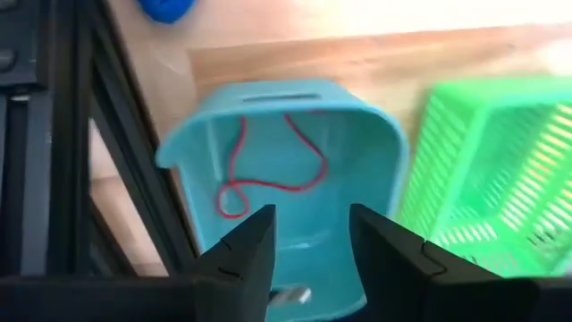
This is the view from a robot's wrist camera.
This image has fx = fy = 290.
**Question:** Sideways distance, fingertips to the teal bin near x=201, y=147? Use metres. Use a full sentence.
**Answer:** Centering the tool tip on the teal bin near x=201, y=147 calls for a sideways translation of 0.059 metres left.

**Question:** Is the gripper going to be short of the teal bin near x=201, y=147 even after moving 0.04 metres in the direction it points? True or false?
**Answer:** True

